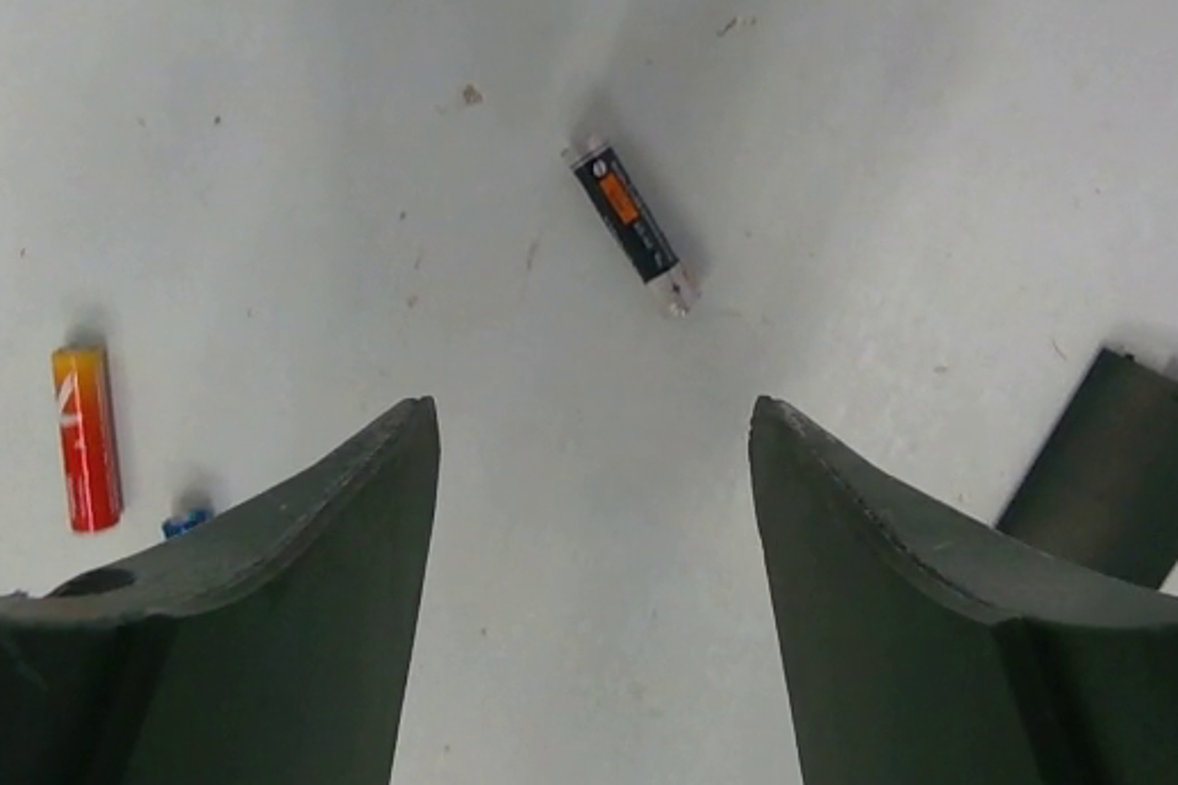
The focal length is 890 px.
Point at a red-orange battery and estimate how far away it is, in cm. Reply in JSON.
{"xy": [80, 369], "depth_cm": 20.1}
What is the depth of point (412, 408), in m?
0.138
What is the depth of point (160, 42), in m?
0.195
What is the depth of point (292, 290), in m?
0.203
